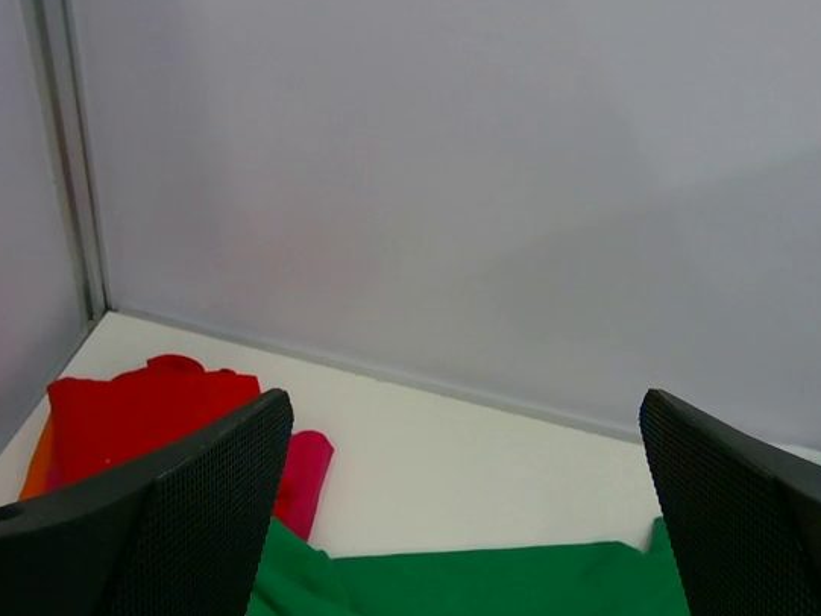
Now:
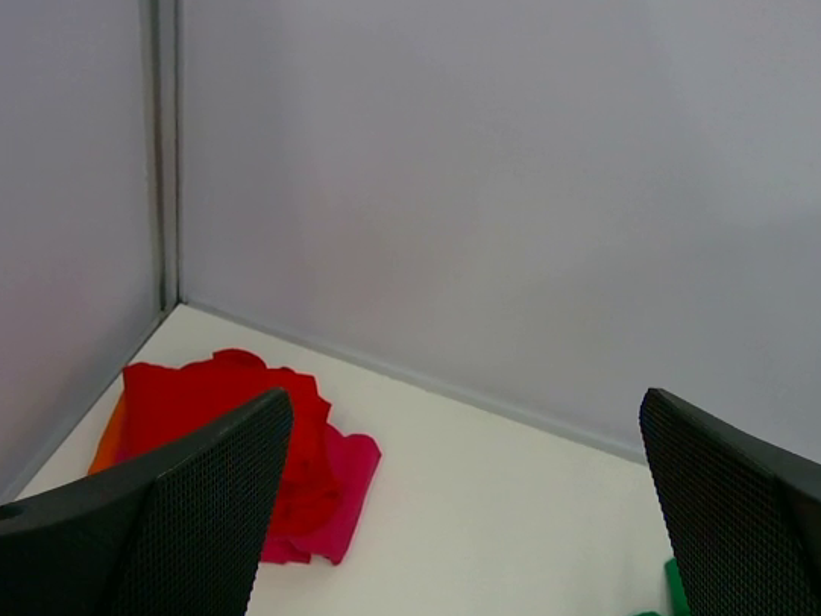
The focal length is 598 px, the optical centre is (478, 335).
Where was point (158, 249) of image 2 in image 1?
[78, 256]
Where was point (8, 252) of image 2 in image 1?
out of view
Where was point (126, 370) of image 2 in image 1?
[51, 388]
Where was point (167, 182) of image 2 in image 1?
[79, 185]
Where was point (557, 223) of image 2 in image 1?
[491, 201]
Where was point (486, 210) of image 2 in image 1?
[418, 192]
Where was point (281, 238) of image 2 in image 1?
[209, 236]
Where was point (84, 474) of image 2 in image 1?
[16, 497]
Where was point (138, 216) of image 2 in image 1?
[50, 223]
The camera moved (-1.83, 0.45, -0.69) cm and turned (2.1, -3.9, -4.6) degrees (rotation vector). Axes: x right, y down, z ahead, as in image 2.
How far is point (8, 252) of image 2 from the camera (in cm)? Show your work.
In image 1: out of view, so can't triangulate
Estimated depth ≈ 50.9 cm
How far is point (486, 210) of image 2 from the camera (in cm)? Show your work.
In image 1: (418, 192)
Lens distortion: small
With the camera's turn undone = (418, 192) rotated by (-2.1, 3.9, 4.6) degrees = (470, 213)
Parallax in x = 470 − 486 = -16 px
Pixels from centre = 470 − 478 = -8 px
Depth = (focal length × move right − pixels from centre × move ahead) / parallax = (598 × (-1.83) − (-8) × (-0.69)) / (-16) = (-1094.34 − 5.52) / (-16) = -1099.86 / (-16) = 68.7 cm
